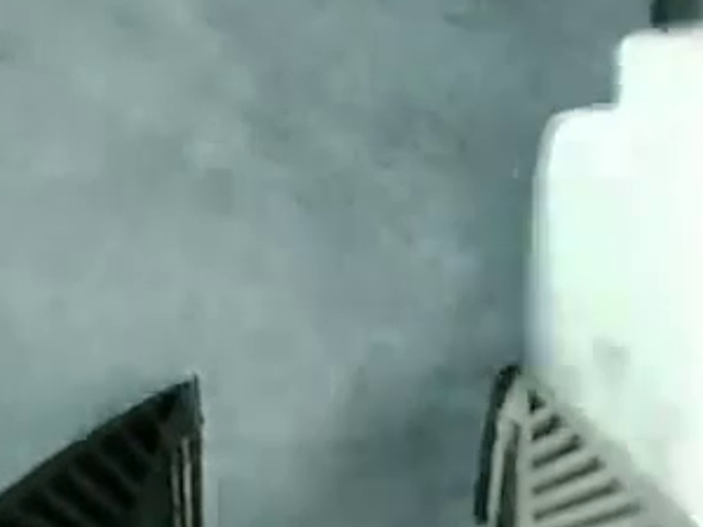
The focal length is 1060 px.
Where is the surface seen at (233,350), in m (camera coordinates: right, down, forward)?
(-0.014, 0.010, 0.125)

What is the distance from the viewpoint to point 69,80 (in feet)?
0.39

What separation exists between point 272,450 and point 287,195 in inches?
1.25

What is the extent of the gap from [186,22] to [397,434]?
53 millimetres

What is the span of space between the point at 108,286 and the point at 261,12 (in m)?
0.04

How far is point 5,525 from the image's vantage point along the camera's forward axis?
9.8cm

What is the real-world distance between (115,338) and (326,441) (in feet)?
0.09

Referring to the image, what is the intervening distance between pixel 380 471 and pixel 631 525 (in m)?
0.03

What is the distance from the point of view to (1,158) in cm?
12.3

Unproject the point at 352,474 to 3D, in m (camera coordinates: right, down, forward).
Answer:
(0.000, 0.025, 0.128)

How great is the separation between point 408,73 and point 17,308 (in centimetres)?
5.6

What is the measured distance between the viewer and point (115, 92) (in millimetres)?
119

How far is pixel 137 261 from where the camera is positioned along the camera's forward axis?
0.12 metres

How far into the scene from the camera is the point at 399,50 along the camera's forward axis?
0.373ft

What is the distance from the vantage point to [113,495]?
0.351 feet

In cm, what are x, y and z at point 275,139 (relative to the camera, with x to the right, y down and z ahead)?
(-0.9, -1.4, 11.8)

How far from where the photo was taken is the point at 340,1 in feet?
0.37

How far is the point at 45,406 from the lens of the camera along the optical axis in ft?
0.43
